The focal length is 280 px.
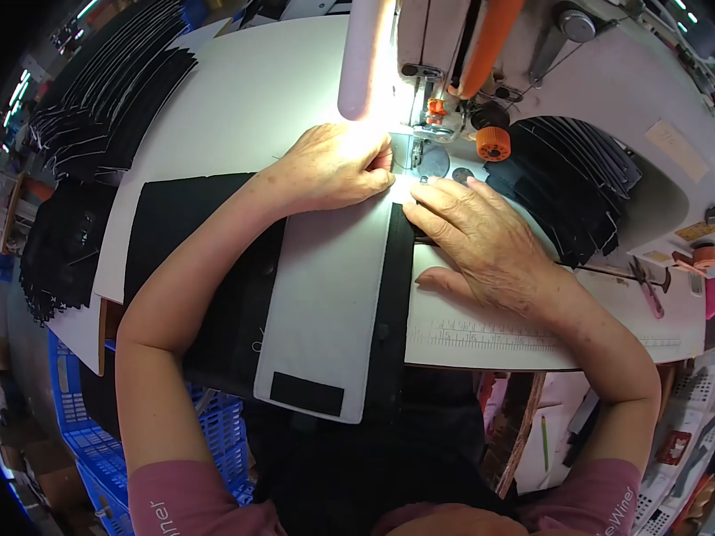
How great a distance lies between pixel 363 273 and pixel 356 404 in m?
0.107

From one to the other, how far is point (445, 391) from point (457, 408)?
4.1 centimetres

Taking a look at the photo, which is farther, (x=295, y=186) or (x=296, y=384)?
(x=296, y=384)

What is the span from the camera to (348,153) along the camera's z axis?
0.621ft

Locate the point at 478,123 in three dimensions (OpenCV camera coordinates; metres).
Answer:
(0.068, -0.085, 0.133)

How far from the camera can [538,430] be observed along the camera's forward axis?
0.461m

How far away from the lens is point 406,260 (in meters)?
0.233

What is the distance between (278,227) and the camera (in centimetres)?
23.6

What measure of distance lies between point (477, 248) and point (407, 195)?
86 mm

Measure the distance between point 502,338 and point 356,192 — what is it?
0.182 meters

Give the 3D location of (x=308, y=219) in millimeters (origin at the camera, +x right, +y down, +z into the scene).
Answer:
(-43, -43, 238)

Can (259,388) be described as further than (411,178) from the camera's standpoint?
No

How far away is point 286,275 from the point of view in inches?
9.00

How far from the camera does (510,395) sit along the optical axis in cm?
49.6

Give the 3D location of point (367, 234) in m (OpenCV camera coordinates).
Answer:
(0.008, -0.029, 0.233)

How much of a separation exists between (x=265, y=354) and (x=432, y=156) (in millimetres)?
245

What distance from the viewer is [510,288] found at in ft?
0.622

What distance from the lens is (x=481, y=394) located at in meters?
0.715

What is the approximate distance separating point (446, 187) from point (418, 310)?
113 millimetres

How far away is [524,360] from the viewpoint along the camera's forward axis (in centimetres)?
21.4

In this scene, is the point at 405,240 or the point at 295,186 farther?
the point at 405,240
